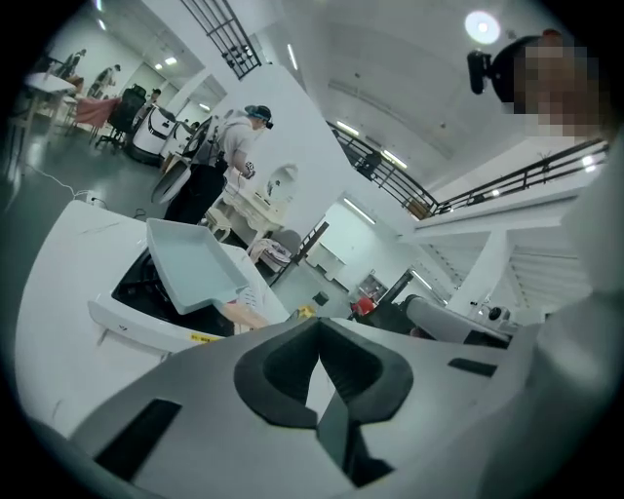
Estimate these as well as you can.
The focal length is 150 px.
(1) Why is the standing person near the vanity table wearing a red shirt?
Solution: The shirt of the person standing near the vanity table is white, not red.
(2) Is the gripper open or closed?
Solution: Closed, or nearly so
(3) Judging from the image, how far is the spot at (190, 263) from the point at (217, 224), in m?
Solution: 1.51 meters.
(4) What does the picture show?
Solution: A wide-angle view over a dark gripper shows a pale blue-grey tray on a white surface, with people and furniture in a large white hall behind it.
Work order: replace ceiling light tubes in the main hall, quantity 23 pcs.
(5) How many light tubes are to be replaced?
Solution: The work order calls for 23 pcs.
